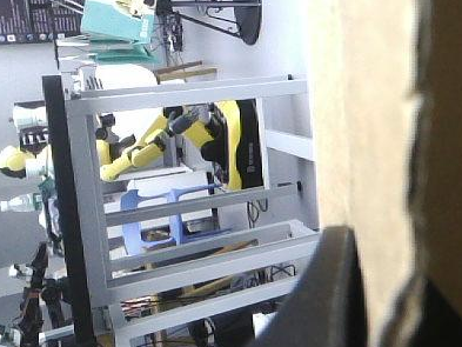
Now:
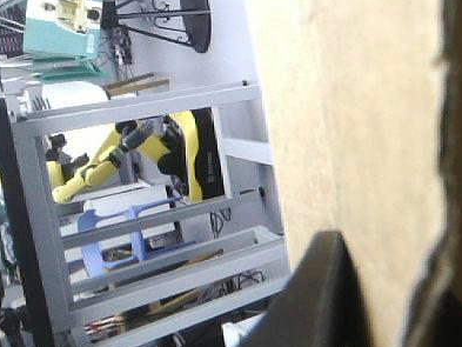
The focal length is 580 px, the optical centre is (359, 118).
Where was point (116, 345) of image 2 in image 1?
[150, 324]
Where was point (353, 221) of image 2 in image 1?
moved
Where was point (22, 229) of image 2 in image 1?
[69, 204]
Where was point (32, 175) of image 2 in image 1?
[81, 152]
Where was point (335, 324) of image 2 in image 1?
on the gripper
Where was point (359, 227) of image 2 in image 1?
moved
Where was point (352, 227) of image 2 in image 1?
moved
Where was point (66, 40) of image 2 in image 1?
[122, 23]
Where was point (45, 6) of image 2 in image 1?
out of view
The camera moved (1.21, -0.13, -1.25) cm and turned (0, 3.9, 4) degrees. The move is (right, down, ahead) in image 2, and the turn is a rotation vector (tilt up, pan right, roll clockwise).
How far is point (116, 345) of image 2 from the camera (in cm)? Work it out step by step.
Same point in image 1: (150, 324)
Lens distortion: small
Corrected for the turn = (150, 324) rotated by (0, -3.9, -4) degrees = (120, 345)
Disparity in x = 120 - 116 = 4 px, too small to triangulate
Depth ≈ 160.8 cm
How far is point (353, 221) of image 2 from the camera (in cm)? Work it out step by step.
Same point in image 1: it moved, so can't triangulate
Depth ≈ 9.4 cm
